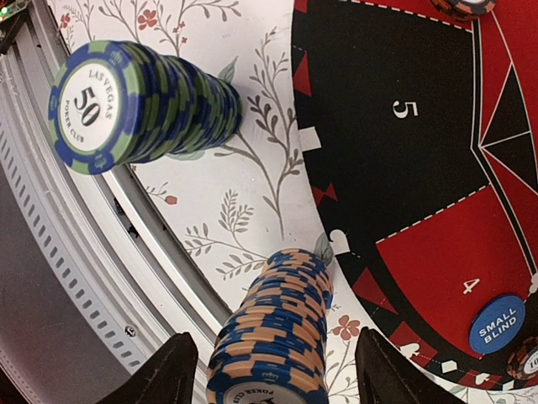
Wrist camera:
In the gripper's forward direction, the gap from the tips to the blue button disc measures 0.028 m.
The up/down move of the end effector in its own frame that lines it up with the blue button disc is 0.047 m down.
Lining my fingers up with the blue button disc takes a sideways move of 0.154 m to the right.
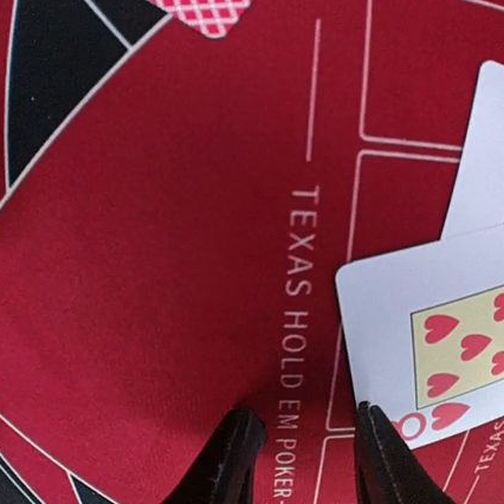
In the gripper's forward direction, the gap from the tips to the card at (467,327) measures 0.010 m.
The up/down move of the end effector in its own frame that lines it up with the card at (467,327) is 0.023 m up.
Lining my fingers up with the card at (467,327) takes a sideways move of 0.041 m to the right.
